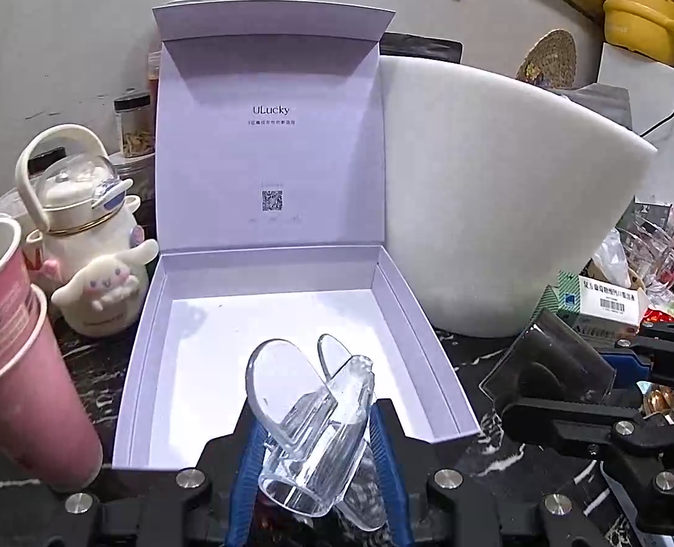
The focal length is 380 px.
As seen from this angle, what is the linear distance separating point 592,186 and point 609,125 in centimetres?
5.8

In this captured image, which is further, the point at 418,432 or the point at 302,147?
the point at 302,147

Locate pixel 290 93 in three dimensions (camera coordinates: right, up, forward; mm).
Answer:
(-43, 177, 337)

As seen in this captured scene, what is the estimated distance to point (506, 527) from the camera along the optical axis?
2.41 inches

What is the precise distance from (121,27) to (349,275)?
45.0 cm

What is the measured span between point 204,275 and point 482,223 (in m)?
0.265

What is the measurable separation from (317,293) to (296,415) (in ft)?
0.946

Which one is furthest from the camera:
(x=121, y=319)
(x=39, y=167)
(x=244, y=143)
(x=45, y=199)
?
(x=39, y=167)

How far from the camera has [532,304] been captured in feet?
1.143

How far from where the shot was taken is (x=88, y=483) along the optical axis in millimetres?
188

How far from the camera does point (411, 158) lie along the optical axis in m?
0.340

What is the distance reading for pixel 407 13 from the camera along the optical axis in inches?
20.89

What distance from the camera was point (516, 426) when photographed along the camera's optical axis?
121 mm

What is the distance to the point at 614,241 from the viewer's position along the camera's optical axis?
0.341 meters

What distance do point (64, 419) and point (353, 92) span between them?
36.9 cm

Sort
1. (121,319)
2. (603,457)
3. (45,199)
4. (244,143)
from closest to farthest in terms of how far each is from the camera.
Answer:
(603,457) → (45,199) → (121,319) → (244,143)

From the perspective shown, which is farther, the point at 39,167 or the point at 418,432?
the point at 39,167

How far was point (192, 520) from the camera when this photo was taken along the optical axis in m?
0.062

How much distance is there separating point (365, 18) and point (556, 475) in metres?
0.442

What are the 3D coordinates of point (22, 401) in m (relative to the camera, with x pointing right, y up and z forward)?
(-0.154, -0.058, 0.128)

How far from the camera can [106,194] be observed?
240mm

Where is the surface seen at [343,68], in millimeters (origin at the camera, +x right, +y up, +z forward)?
(9, 211, 345)

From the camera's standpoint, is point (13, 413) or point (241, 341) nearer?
point (13, 413)
